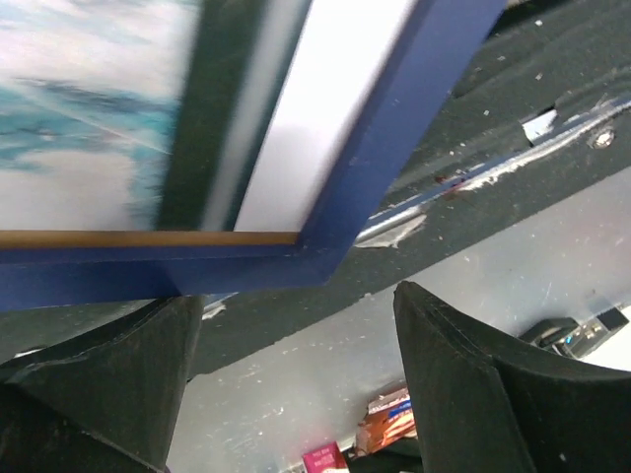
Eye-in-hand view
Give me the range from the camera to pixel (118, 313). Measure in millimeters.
149 mm.
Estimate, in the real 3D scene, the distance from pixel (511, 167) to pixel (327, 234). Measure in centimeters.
9.7 cm.
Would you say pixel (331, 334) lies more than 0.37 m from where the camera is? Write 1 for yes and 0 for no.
0
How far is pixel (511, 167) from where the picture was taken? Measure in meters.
0.175 m.
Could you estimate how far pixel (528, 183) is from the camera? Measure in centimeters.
19.2 cm.
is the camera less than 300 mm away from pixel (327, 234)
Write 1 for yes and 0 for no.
1
